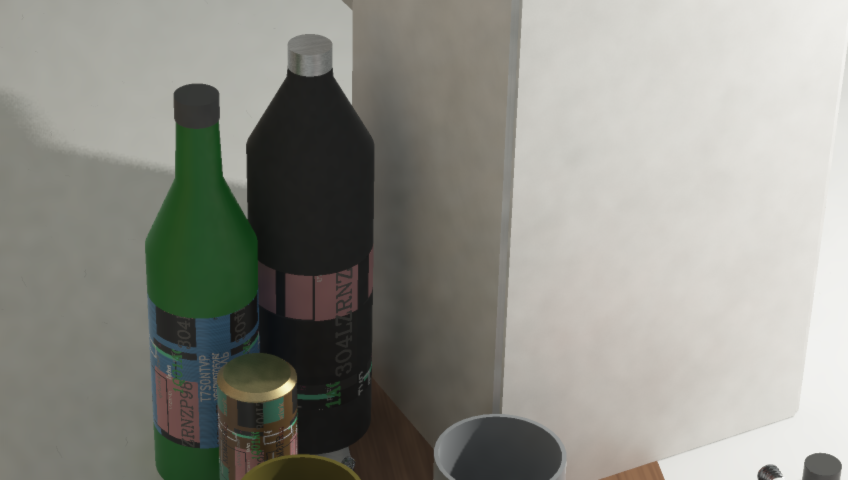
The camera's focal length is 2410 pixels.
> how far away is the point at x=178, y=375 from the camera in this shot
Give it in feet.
5.4 ft
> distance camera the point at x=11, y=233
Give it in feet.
6.5 ft
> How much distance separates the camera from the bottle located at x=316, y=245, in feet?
5.4 ft
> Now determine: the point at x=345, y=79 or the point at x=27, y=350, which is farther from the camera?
the point at x=345, y=79
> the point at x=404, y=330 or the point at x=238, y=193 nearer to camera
the point at x=404, y=330
